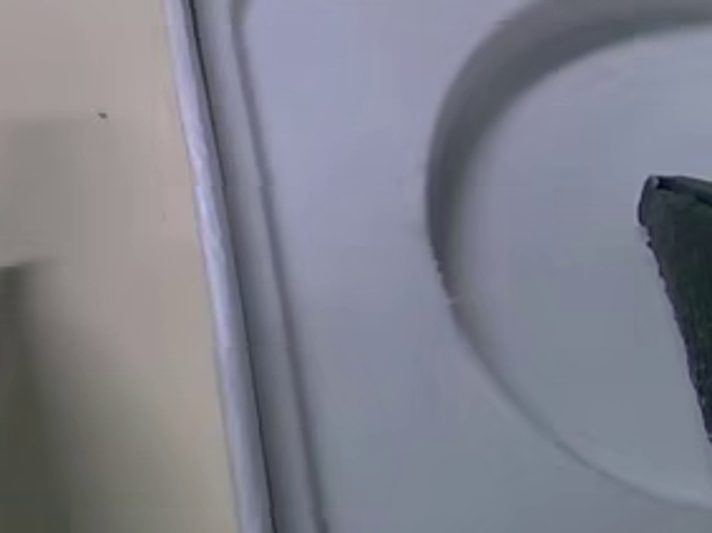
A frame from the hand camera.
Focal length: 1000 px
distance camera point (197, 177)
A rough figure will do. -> The depth is 11 centimeters.
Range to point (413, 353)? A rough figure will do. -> Maybe 10 centimeters.
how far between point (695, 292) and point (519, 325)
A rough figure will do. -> approx 2 centimeters
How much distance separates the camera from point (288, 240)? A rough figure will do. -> 11 centimeters, roughly.
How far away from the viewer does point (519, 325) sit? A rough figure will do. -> Roughly 11 centimeters.
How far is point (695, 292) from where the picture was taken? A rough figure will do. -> Its depth is about 9 centimeters.
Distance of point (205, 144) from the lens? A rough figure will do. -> Somewhere near 11 centimeters.
